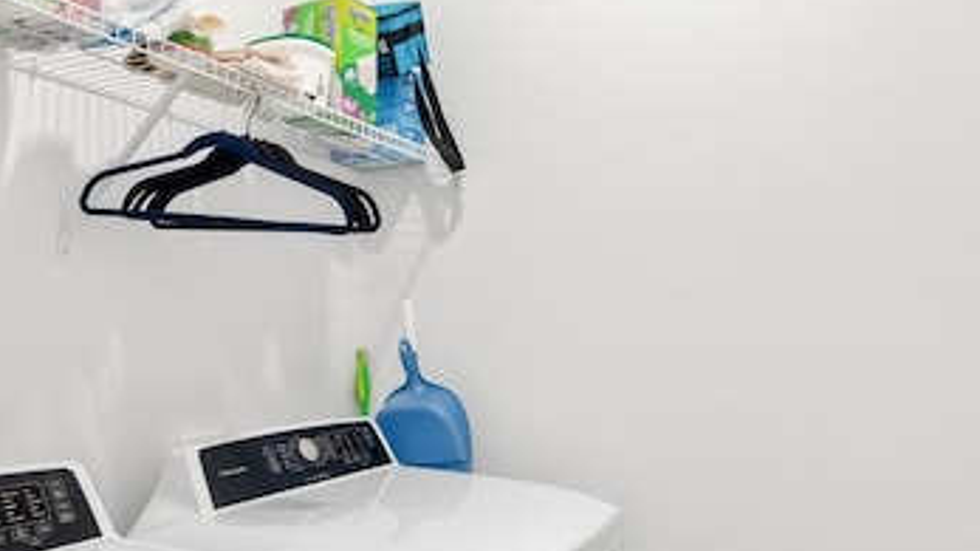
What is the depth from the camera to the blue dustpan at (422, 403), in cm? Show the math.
Opposite edges: (400, 338), (469, 471)
True size across the line of sight ≈ 37.7 cm
Size in pixels = √((469 − 400)² + (471 − 338)²) = 150 px
Focal length ≈ 810 px
Distance = focal length × true size ÷ size in pixels = 810 × 37.7 ÷ 150 = 203.6 cm
